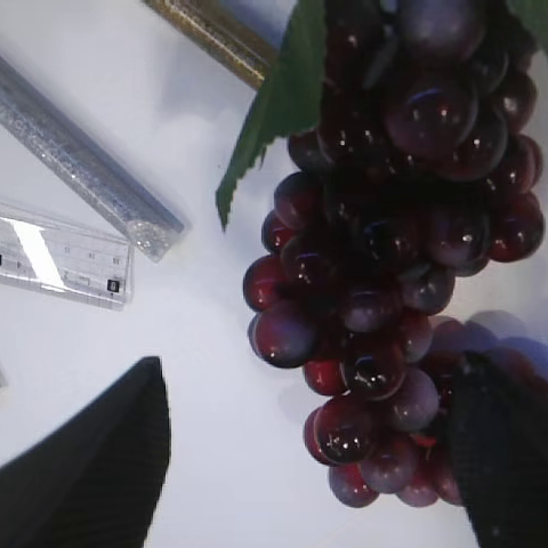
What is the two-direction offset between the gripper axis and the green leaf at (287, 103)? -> It's 0.3 cm left and 5.3 cm up.
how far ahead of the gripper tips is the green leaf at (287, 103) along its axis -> Estimated 1.9 cm.
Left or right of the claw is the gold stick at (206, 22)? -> Looks like left.
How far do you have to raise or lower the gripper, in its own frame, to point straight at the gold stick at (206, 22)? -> It's 6.6 cm up.
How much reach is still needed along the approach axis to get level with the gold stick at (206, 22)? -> About 8.9 cm, forward only.
